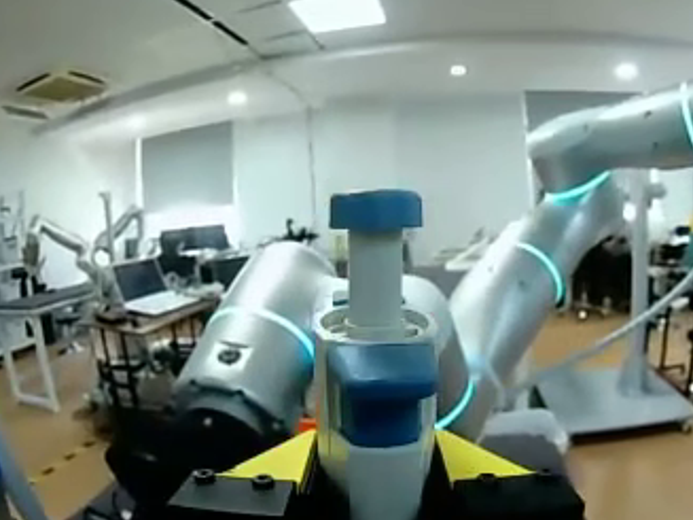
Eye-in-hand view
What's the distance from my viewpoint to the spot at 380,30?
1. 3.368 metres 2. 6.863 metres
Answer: 1.
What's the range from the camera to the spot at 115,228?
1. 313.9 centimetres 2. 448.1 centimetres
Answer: 1.
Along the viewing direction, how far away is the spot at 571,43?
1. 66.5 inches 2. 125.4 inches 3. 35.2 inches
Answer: 2.
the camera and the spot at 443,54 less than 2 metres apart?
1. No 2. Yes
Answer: 1.
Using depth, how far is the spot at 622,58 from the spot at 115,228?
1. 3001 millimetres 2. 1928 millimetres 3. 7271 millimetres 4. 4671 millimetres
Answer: 4.
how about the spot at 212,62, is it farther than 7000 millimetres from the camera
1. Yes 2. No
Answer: 2.
